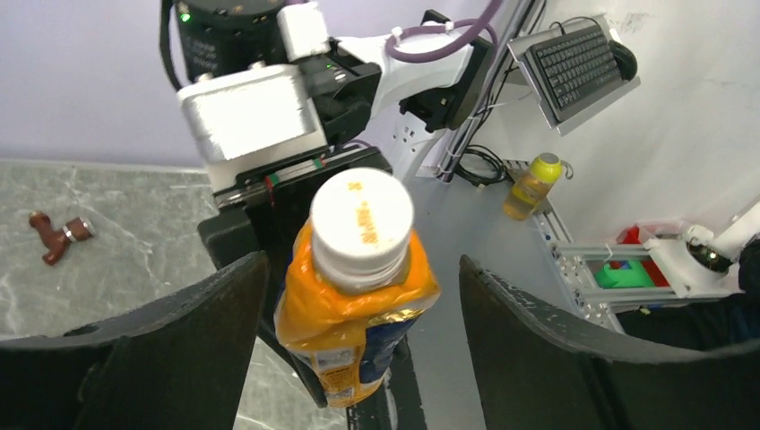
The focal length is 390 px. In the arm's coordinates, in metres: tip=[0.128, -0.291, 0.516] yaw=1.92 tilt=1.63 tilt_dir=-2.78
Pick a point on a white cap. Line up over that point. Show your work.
White cap: pixel (362, 208)
Going straight down, the gripper lands at: (363, 262)
Gap right in the image ≈ -0.006 m
Gap up in the image ≈ -0.012 m, ignoring height (the point only appears above the landing spot because of the viewpoint)
Image right, in the arm's axes = (cos(yaw), sin(yaw)) = (cos(1.92), sin(1.92)) = (-0.342, 0.940)
Image up, in the arm's axes = (-sin(yaw), cos(yaw)) = (-0.940, -0.342)
Move = gap right × image right + gap up × image up = -0.006 × (-0.342, 0.940) + (-0.012) × (-0.940, -0.342) = (0.013, -0.002) m
Goal = tip + move = (0.128, -0.291) + (0.013, -0.002) = (0.141, -0.293) m
Length of the move = √(0.013² + (-0.002)²) = 0.013 m
Lined up before moving (within 0.02 m)? 0.013 < 0.02, so yes
